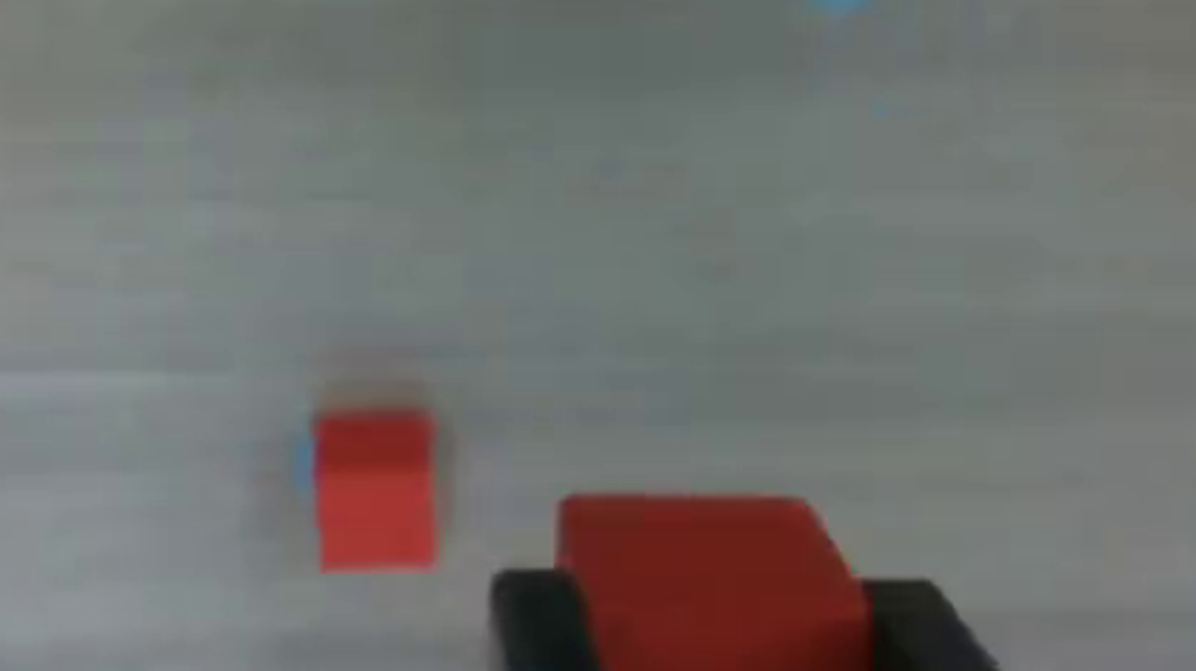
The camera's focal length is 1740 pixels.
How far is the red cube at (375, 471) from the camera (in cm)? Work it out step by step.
True size ≈ 3.5 cm
Edges: (375, 409), (375, 569)
Size in the image = 569 - 409 = 160 px
Distance = focal length × true size / size in the image = 1740 × 3.5 / 160 = 38.1 cm
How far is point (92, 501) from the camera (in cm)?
40.6
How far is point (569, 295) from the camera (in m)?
0.387
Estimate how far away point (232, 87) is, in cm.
37.0
